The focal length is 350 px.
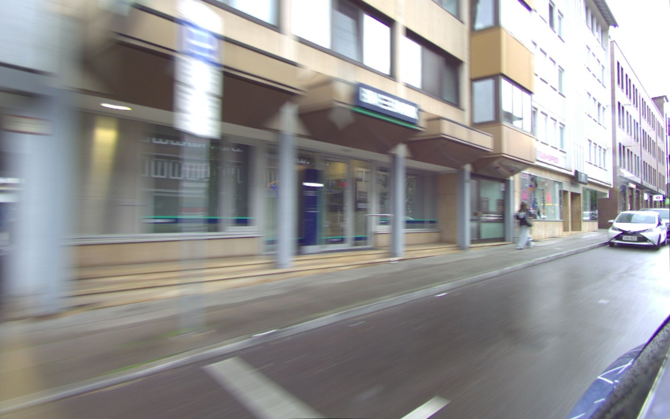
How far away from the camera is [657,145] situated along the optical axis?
1644 inches

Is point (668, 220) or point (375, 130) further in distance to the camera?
point (668, 220)

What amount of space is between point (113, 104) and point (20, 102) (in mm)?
1253

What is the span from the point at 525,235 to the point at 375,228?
19.2 ft

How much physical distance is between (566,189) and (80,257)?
21.7 metres

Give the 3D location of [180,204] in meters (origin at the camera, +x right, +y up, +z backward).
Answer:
(-2.96, 0.02, -6.84)

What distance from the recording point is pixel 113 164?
5.83m

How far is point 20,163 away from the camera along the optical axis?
14.1ft

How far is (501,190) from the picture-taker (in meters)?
13.6

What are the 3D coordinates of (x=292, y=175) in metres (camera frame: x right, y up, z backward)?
(-0.88, 0.69, -8.14)

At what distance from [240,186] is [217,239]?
4.72 ft

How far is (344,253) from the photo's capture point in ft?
26.5

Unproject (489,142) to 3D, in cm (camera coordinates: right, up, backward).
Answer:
(478, 181, -1041)

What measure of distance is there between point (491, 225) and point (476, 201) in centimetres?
132

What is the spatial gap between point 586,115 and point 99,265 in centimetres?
2477

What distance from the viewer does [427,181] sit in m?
12.4

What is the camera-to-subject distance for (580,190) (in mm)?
20095

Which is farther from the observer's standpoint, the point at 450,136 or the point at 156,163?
the point at 450,136

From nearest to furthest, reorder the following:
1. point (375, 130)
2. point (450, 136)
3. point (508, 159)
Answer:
point (375, 130) → point (450, 136) → point (508, 159)

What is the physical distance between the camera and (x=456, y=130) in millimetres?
9212

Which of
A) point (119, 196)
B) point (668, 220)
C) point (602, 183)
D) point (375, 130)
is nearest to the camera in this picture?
point (119, 196)

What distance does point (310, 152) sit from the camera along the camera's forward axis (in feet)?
30.4

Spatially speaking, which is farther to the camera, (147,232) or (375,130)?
(375,130)
